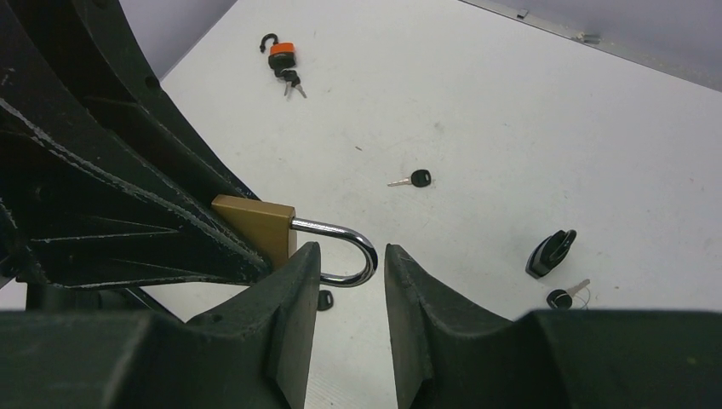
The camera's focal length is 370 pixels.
Looking through the camera, the point at (593, 22) is about 61 centimeters away.
The distance from the point at (20, 42) to the point at (565, 235) is 47 centimeters.
In this image, the depth of the point at (100, 302) is roughly 45 centimeters.
The depth of the point at (20, 42) is 10 centimeters.
Seen from the camera, the point at (362, 21) lies at a depth of 67 centimeters.
In this image, the depth of the point at (565, 235) is roughly 42 centimeters.
